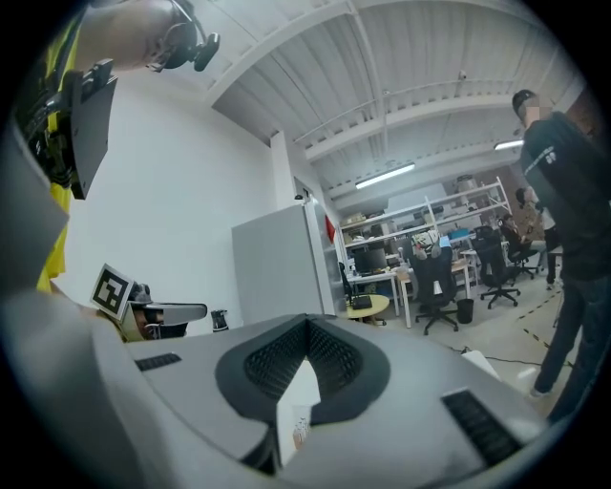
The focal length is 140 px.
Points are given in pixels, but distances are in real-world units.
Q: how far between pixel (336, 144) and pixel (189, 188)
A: 190.4 cm.
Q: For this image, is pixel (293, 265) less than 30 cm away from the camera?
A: No.
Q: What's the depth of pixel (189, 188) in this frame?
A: 73.4 cm.
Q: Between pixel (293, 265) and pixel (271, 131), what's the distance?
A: 189.6 cm.
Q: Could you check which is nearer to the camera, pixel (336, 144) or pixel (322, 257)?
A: Pixel (322, 257).
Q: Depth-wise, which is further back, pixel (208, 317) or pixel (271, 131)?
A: Pixel (271, 131).
